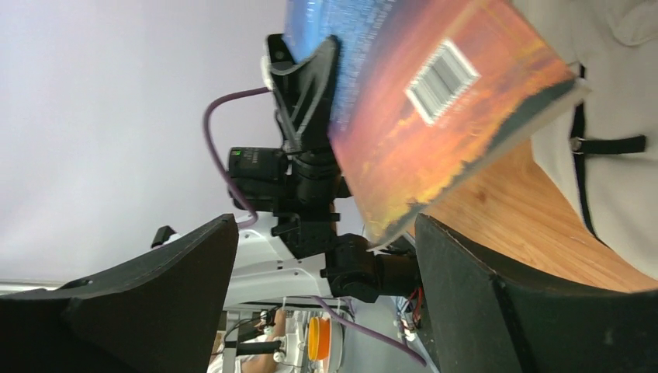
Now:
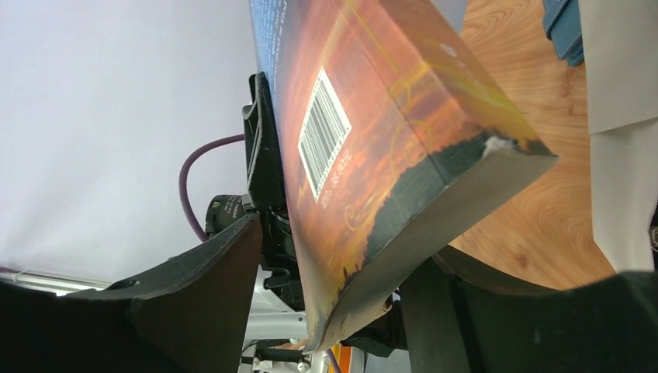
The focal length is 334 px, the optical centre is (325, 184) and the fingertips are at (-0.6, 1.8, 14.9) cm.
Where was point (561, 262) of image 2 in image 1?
[511, 188]
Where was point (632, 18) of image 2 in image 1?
out of view
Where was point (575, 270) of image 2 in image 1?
[522, 191]
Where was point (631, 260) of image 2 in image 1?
[559, 168]
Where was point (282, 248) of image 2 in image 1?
[295, 193]
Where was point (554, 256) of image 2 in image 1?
[506, 186]
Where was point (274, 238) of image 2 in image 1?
[288, 182]
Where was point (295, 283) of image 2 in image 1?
[308, 224]
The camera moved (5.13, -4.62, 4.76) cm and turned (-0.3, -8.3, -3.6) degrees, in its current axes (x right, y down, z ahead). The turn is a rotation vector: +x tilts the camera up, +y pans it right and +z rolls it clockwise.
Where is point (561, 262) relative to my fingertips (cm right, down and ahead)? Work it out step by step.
Same point in image 1: (511, 188)
Lens distortion: small
Corrected for the turn = (511, 188) rotated by (0.3, 8.3, 3.6) degrees = (580, 201)
Disparity in y = 201 - 262 = -61 px
Pixels from centre = 201 - 184 = 17 px
Depth = (focal length * move down - pixels from centre * move ahead) / disparity = (334 * (-4.62) - 17 * 4.76) / (-61) = (-1543.08 - 80.92) / (-61) = -1624 / (-61) = 26.6 cm
Right of the camera ≈ 19.0 cm
Down from the camera ≈ 6.3 cm
Offset = (right, down, depth) - fingertips = (19.0, 6.3, 26.6) - (-0.6, 1.8, 14.9) = (19.6, 4.5, 11.7) cm
Between the fingers? no
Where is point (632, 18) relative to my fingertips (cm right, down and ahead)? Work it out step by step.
Same point in image 1: out of view, so can't triangulate
Depth by eye ≈ 21.2 cm
Right of the camera = (x - centre x) * depth / focal length = (632 - 325) * 21.2 / 334 = 19.5 cm
Down from the camera = (y - centre y) * depth / focal length = (18 - 184) * 21.2 / 334 = -10.5 cm
Offset = (right, down, depth) - fingertips = (19.5, -10.5, 21.2) - (-0.6, 1.8, 14.9) = (20.1, -12.3, 6.3) cm
Between the fingers? no
